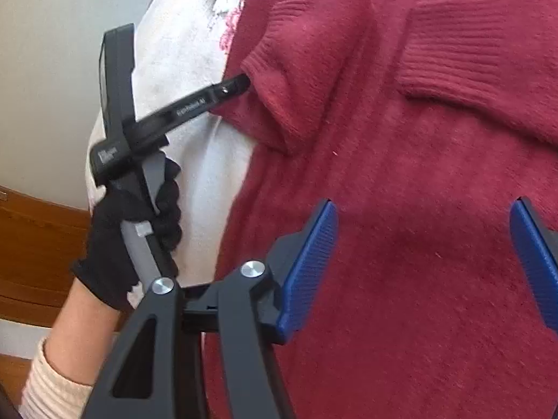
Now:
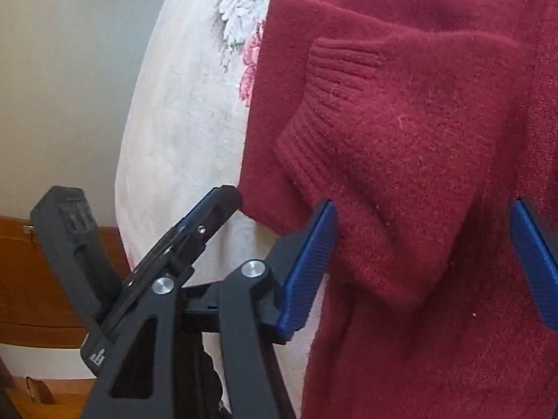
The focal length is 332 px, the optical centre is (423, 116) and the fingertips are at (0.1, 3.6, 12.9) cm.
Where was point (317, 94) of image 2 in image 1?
[270, 28]
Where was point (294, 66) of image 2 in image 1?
[261, 21]
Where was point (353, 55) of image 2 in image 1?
[293, 6]
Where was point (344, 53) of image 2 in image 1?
[288, 6]
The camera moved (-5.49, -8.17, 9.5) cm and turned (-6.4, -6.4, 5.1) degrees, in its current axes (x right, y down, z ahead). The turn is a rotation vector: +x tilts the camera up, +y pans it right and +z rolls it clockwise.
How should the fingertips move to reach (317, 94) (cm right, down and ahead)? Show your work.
Match in image 1: (270, 28)
Lens distortion: too large to triangulate
Depth ≈ 15.8 cm
Right of the camera ≈ -5.2 cm
Down from the camera ≈ -1.1 cm
Offset = (right, down, depth) - fingertips = (-5.2, -1.1, 15.8) - (0.1, 3.6, 12.9) = (-5.3, -4.7, 2.9) cm
Between the fingers? no
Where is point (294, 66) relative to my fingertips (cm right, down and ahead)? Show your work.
Match in image 1: (261, 21)
Lens distortion: too large to triangulate
Depth ≈ 18.6 cm
Right of the camera ≈ -7.7 cm
Down from the camera ≈ -3.0 cm
Offset = (right, down, depth) - fingertips = (-7.7, -3.0, 18.6) - (0.1, 3.6, 12.9) = (-7.8, -6.6, 5.7) cm
Between the fingers? no
